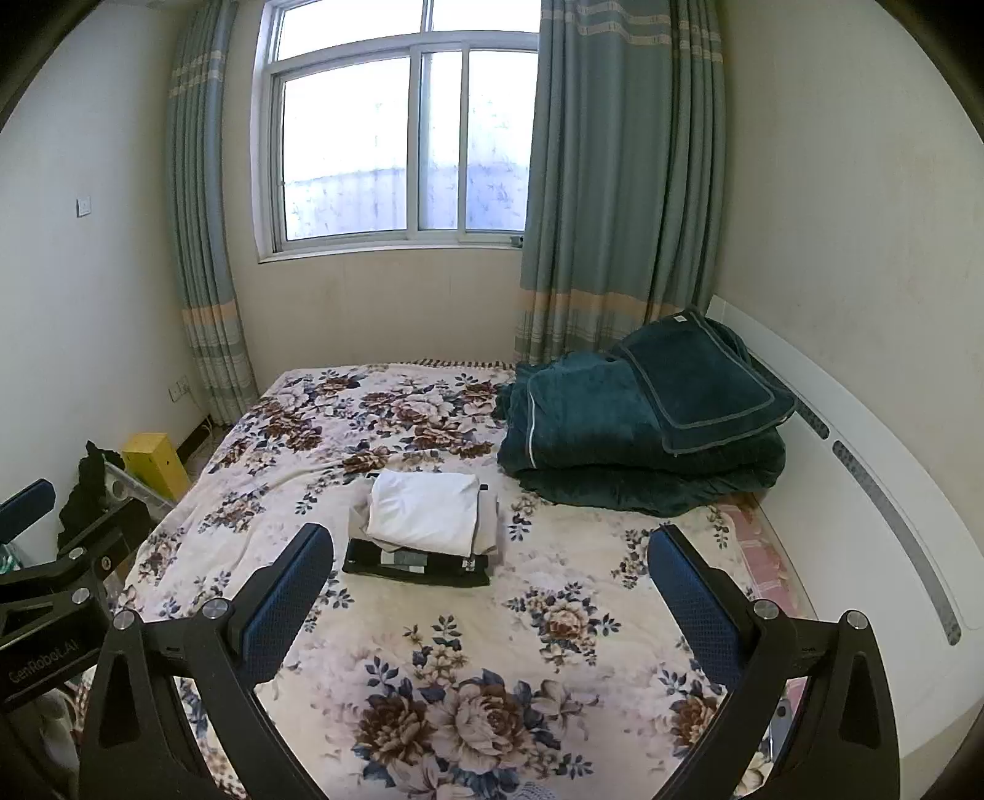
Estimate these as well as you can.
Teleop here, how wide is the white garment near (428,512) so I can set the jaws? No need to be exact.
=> about 22 centimeters
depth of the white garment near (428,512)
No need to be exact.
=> about 74 centimeters
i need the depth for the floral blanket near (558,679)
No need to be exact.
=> about 60 centimeters
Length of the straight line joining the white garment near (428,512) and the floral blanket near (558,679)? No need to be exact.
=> about 44 centimeters
